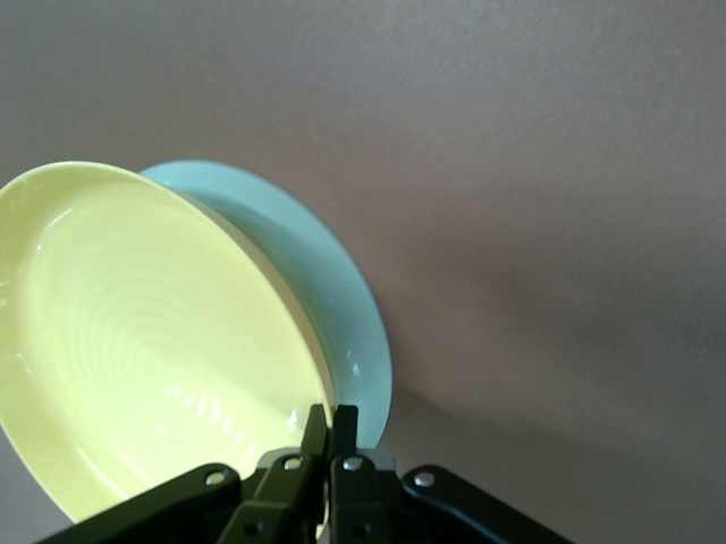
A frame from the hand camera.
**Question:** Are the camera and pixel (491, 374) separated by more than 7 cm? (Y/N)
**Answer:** Y

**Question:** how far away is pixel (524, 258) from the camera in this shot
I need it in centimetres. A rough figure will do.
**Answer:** 16

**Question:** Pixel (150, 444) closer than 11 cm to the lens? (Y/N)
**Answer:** N

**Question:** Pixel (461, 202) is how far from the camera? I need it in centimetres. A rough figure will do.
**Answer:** 16

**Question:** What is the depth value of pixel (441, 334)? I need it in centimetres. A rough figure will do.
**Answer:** 18

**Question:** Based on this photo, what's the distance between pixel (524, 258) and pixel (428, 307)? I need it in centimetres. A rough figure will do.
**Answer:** 4

